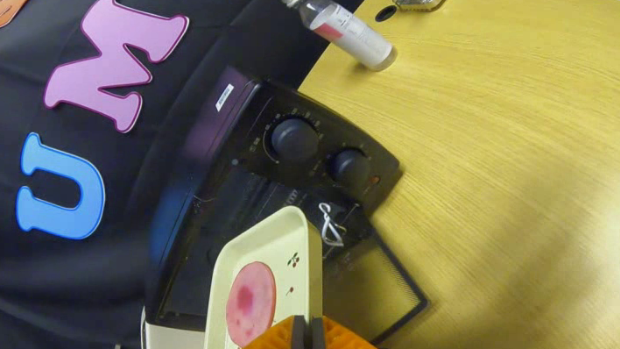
Which is more close to camera, the toaster oven at [264, 176] or point [284, 26]?
The toaster oven at [264, 176] is nearer the lens.
What depth does the camera see point [376, 233] at?
Approximately 284 mm.
point [231, 146] further from lens than point [102, 321]
no
From the camera, how far is point [123, 127]?
600 mm, roughly.
please estimate depth for point [94, 177]
The camera is 604 mm from point [94, 177].
Q: distance between point [284, 26] and the toaster oven at [264, 176]?
Best guess: 618 mm.
Report the depth value at point [318, 309].
Roughly 139 mm from the viewpoint.
